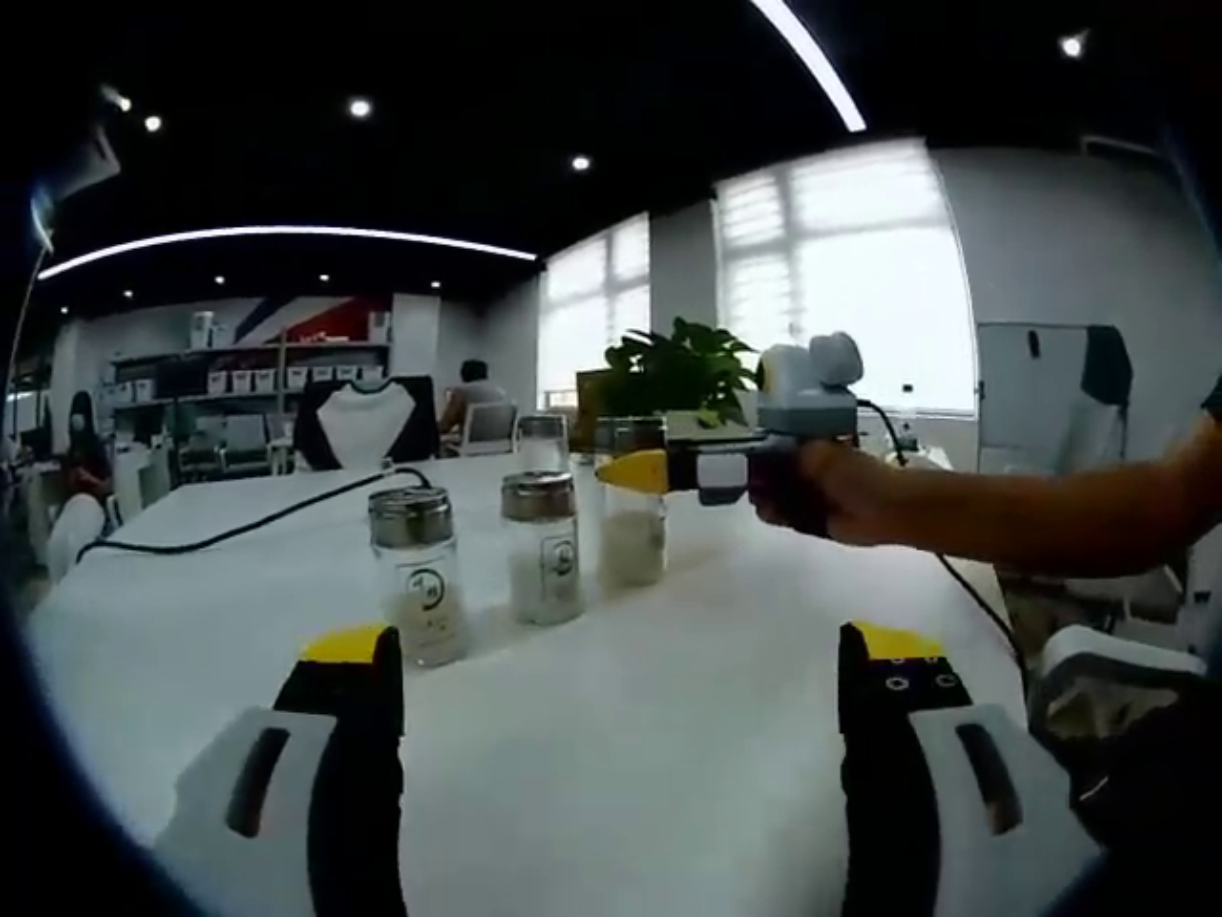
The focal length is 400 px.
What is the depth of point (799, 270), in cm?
222.6
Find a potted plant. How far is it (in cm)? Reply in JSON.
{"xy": [684, 377], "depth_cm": 93.0}
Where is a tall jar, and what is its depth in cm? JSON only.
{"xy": [413, 543], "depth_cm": 16.5}
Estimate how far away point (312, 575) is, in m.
0.250
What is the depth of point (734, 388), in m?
0.944
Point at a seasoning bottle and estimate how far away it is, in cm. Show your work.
Pixel: (537, 497)
Opposite edges: (509, 550), (577, 545)
Apparent size = sqrt((577 - 509)**2 + (550 - 545)**2) = 68 px
Physical size ~ 4.1 cm
Distance = focal length * physical size / apparent size = 400 * 4.1 / 68 = 24.1 cm
